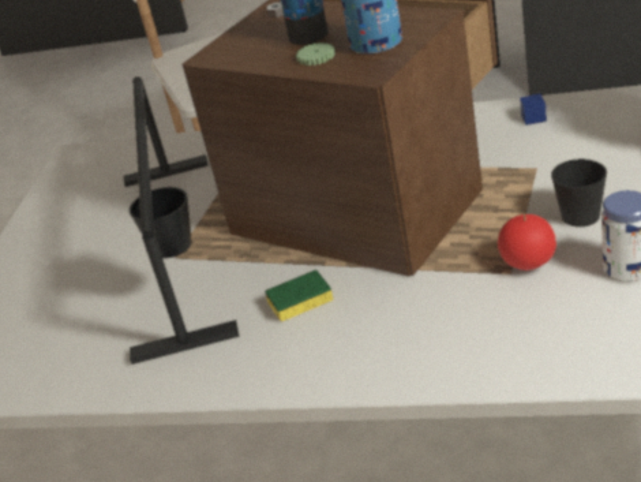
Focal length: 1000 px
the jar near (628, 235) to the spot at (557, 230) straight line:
18 centimetres
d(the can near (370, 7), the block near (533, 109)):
52 centimetres
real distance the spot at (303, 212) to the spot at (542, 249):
36 centimetres
